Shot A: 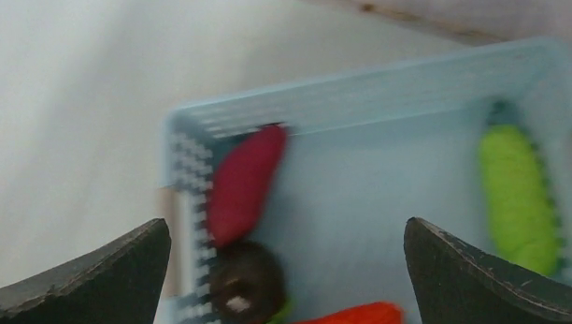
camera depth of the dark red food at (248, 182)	32.4 centimetres
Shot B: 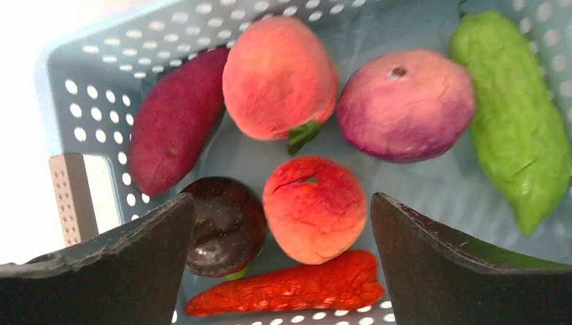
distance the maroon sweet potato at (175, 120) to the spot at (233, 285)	11.7 centimetres
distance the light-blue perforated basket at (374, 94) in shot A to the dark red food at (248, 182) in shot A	12.2 centimetres
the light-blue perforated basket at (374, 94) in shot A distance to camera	31.6 centimetres
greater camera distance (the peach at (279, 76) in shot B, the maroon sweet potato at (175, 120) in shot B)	The maroon sweet potato
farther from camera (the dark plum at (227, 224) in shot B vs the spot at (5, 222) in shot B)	The spot at (5, 222) in shot B
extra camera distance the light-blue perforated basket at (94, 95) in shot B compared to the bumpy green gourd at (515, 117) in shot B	3.1 centimetres
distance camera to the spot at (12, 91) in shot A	45.9 centimetres
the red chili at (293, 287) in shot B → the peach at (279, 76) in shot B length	12.7 centimetres
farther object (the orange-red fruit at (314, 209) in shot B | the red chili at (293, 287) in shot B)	The red chili
